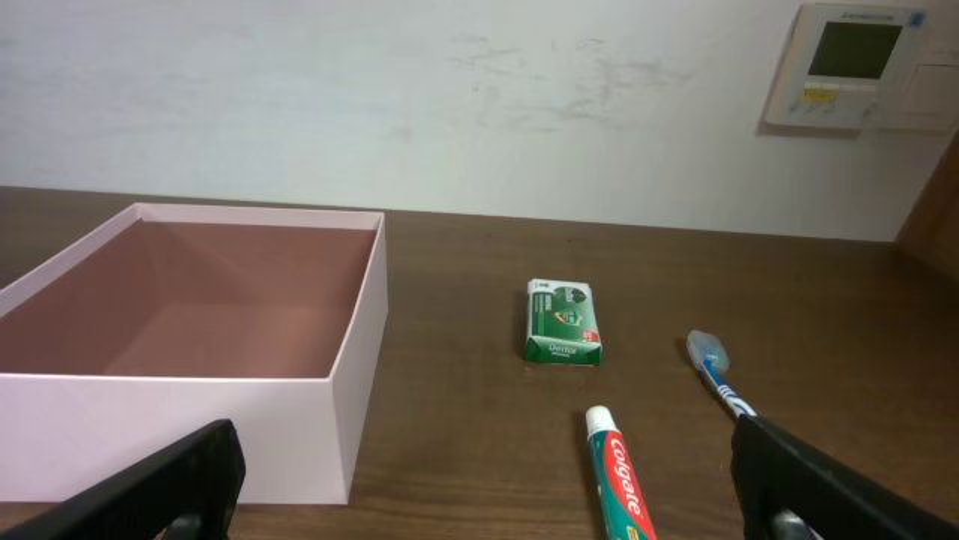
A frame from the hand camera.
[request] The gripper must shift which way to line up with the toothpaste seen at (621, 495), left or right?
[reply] Right, no doubt.
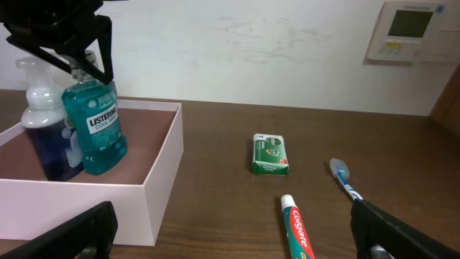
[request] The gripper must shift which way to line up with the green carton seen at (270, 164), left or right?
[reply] Right, no doubt.
